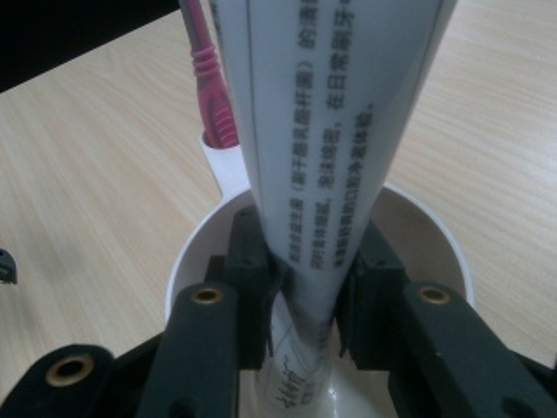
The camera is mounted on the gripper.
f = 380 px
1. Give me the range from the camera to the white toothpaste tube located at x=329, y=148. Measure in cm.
Roughly 5.3 cm.
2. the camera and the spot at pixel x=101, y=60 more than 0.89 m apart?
No.
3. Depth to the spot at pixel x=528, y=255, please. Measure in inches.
Roughly 7.9 in.
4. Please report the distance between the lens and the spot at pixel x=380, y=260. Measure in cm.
Roughly 7.8 cm.
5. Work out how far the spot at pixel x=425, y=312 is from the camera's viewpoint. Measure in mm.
Roughly 67 mm.
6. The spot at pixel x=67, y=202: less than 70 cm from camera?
Yes.
